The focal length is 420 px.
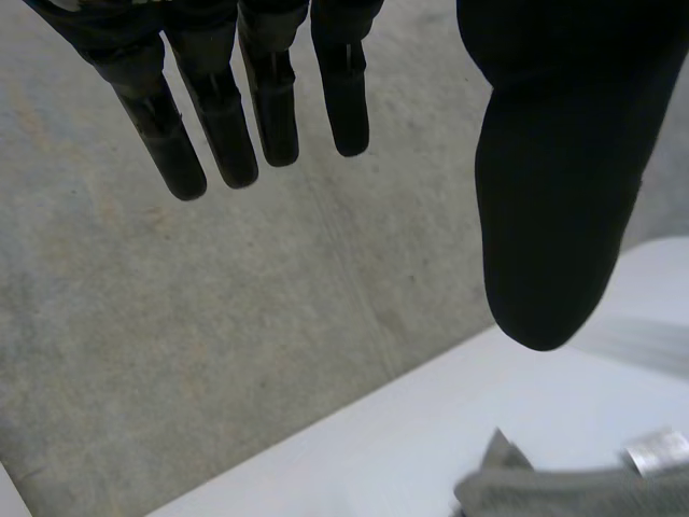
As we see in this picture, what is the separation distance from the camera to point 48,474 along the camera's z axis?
612mm

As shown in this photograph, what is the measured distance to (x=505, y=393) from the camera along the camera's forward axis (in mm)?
595

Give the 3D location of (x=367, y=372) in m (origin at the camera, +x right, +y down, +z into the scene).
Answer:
(0.039, 0.193, 0.740)

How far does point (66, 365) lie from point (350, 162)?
21.19 inches

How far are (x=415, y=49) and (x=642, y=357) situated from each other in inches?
23.90

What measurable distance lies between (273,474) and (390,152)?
551 millimetres

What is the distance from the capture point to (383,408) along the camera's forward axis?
2.213 feet

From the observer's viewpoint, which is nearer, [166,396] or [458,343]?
[166,396]

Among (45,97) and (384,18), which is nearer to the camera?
(45,97)

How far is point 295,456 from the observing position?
0.64 metres

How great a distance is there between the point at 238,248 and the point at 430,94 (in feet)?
1.43

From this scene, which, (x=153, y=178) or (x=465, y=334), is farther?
(x=465, y=334)

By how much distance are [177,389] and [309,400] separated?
213 mm

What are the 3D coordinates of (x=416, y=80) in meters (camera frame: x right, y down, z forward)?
(0.126, -0.324, 0.750)

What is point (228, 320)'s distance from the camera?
2.211ft

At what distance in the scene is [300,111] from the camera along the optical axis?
69.7 centimetres

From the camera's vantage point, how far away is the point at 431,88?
0.76m

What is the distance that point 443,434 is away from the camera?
56.4 centimetres

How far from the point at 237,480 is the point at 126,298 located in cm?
32.3

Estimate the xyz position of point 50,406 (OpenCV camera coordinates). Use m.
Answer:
(-0.430, 0.210, 0.609)

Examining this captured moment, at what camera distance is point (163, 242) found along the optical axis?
644mm
